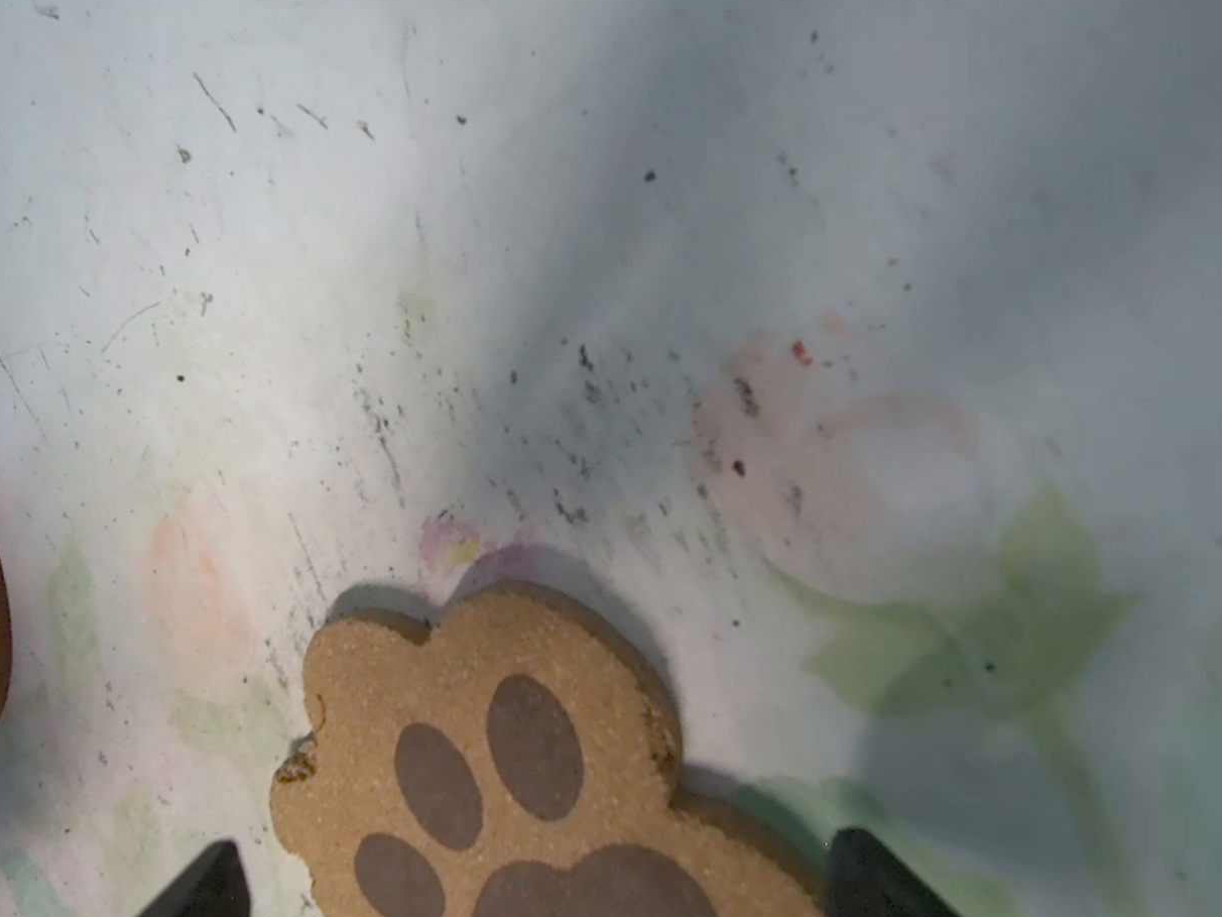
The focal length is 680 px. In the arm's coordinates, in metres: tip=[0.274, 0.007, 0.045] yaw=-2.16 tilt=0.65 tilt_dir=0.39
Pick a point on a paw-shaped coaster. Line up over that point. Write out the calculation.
Paw-shaped coaster: at (552, 844)
Where the gripper would land: (608, 774)
Gap right in the picture ≈ -0.011 m
Gap up in the picture ≈ -0.016 m
Picture right, in the arm's axes = (cos(yaw), sin(yaw)) = (cos(-2.16), sin(-2.16)) = (-0.556, -0.831)
Picture up, in the arm's axes = (-sin(yaw), cos(yaw)) = (0.831, -0.556)
Move = gap right × picture right + gap up × picture up = -0.011 × (-0.556, -0.831) + (-0.016) × (0.831, -0.556) = (-0.007, 0.018) m
Goal = tip + move = (0.274, 0.007) + (-0.007, 0.018) = (0.267, 0.025) m
Length of the move = √((-0.007)² + 0.018²) = 0.019 m
Lined up to begin with (within 0.02 m)? 0.019 < 0.02, so yes
